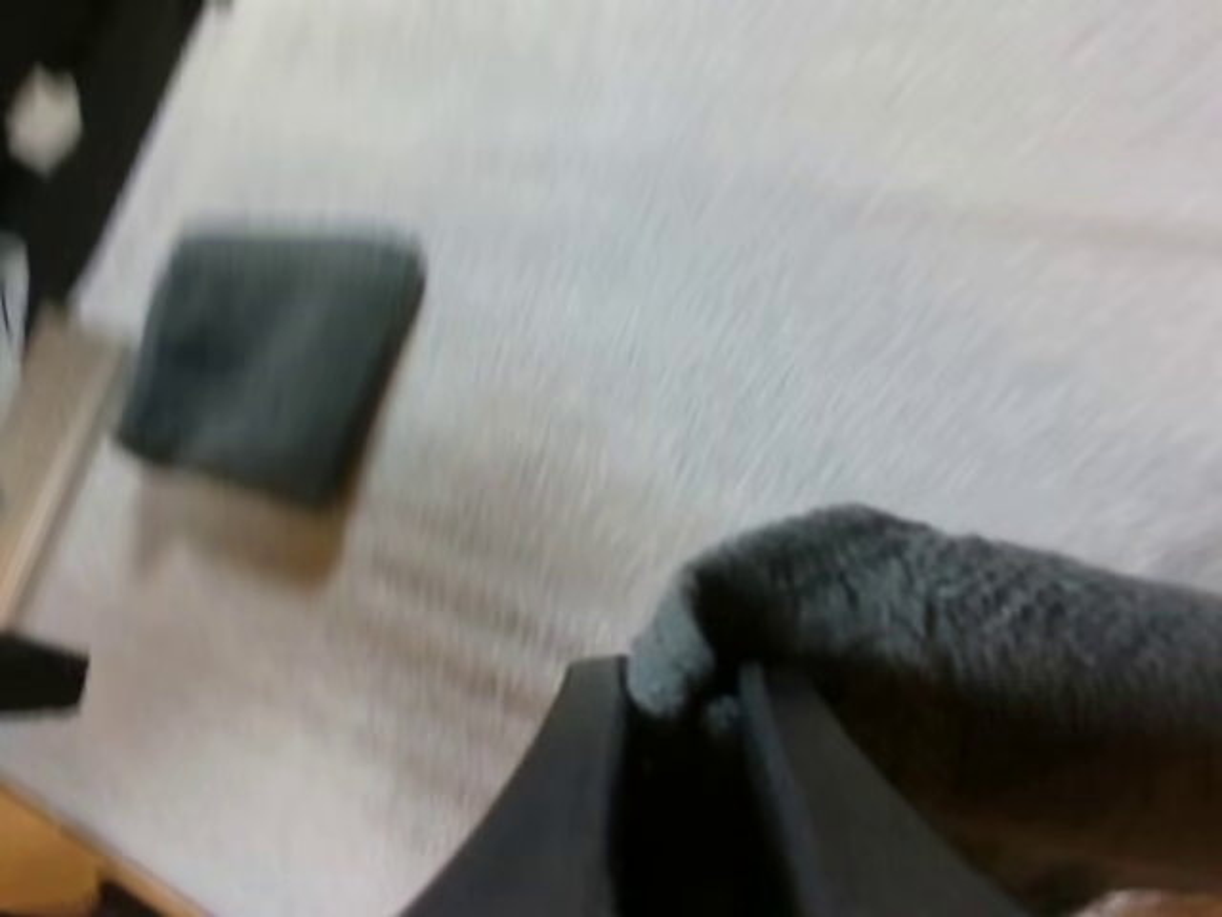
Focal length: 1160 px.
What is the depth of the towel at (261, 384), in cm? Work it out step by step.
Physical size ≈ 12.9 cm
Opposite edges: (234, 480), (304, 237)
Apparent size = √((304 − 234)² + (480 − 237)²) = 253 px
Depth = focal length × physical size ÷ apparent size = 1160 × 12.9 ÷ 253 = 59.1 cm
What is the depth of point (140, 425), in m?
0.608
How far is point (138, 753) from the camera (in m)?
0.595
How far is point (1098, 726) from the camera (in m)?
0.116
